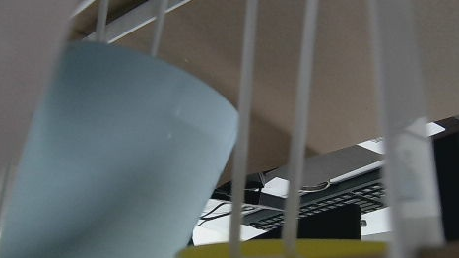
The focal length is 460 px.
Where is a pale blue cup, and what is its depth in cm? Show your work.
Position in the image: (131, 139)
Edge pixels: (24, 149), (192, 227)
Apparent span = sqrt((192 - 24)**2 + (227 - 149)**2) = 185 px
Real span ~ 6.3 cm
Distance from the camera = focal length * real span / apparent span = 460 * 6.3 / 185 = 15.7 cm
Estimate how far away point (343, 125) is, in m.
0.37
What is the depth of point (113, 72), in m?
0.15
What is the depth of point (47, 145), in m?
0.15
